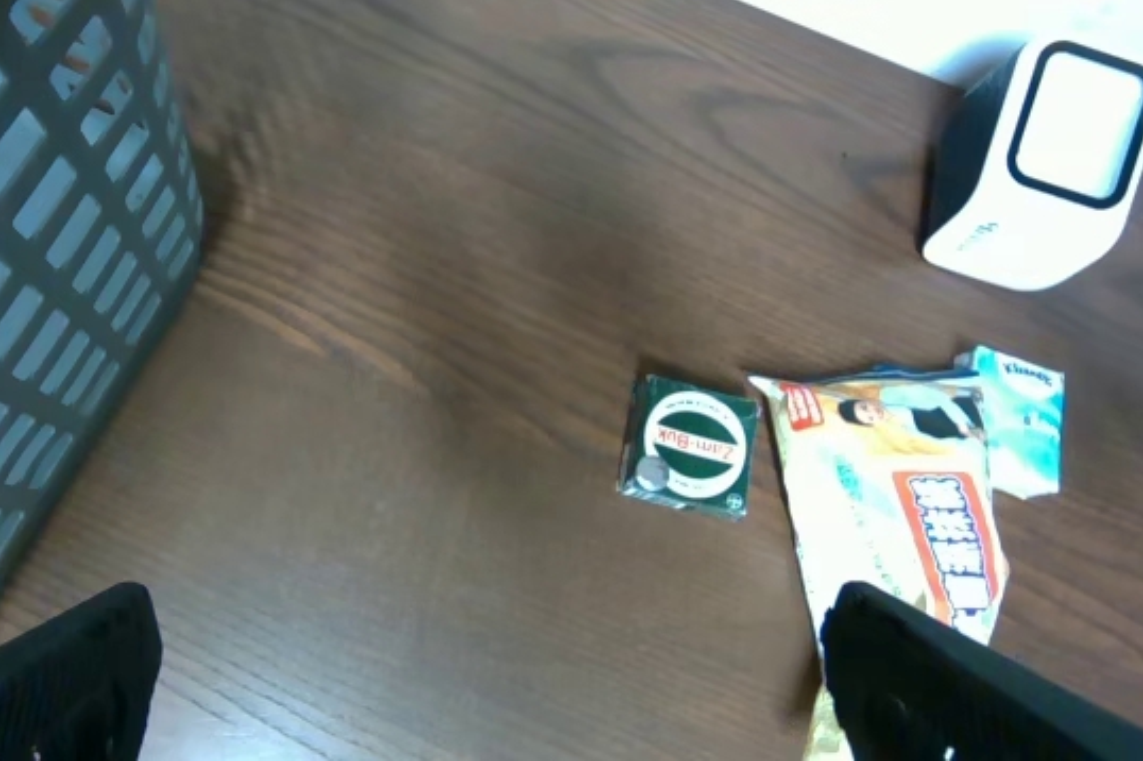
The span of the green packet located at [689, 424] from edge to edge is 0.063 metres.
